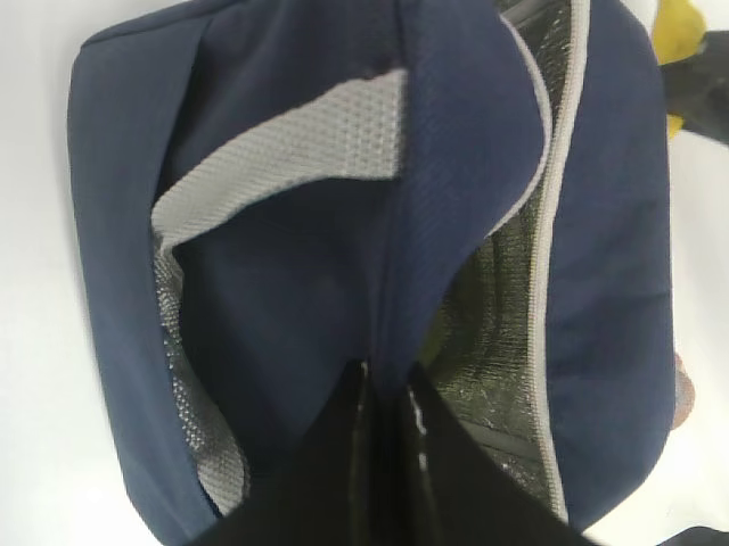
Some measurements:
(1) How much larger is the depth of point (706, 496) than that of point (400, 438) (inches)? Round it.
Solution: Roughly 15 inches
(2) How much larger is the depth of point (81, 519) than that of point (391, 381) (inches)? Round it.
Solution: Roughly 8 inches
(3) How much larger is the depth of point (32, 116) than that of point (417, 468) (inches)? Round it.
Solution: Roughly 9 inches
